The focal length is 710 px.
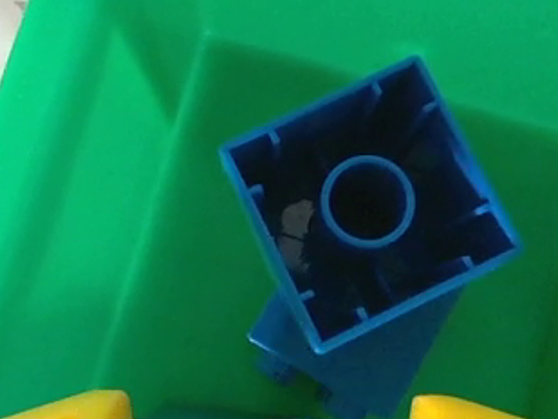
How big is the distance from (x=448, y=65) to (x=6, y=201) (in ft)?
0.339

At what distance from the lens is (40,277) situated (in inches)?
4.24

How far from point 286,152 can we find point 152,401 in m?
0.086

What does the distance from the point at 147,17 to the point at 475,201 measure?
2.59 inches

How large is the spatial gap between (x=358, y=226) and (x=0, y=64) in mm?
113

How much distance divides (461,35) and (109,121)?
2.86 inches

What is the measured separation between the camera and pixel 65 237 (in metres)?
0.114

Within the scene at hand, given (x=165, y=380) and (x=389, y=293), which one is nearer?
(x=389, y=293)

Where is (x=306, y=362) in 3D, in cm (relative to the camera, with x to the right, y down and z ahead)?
(0.5, 2.8, 12.9)

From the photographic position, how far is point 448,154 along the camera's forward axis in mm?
99

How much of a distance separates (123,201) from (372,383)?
0.061 m

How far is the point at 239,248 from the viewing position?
17.1cm

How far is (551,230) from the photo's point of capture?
0.566 ft

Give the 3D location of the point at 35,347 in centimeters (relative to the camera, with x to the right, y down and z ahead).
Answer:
(-4.0, 2.3, 11.5)

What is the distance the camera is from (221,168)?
6.82 inches

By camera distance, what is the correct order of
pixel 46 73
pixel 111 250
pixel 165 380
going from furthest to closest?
pixel 165 380 > pixel 111 250 > pixel 46 73

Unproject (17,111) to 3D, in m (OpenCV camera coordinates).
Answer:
(-0.037, -0.014, 0.098)

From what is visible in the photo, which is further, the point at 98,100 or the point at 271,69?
the point at 271,69

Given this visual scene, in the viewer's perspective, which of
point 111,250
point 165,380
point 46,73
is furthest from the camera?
point 165,380

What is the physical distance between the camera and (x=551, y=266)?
17.1 centimetres

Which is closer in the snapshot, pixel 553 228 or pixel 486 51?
pixel 486 51

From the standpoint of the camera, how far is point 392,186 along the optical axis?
102 mm

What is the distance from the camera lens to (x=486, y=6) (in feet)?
0.425
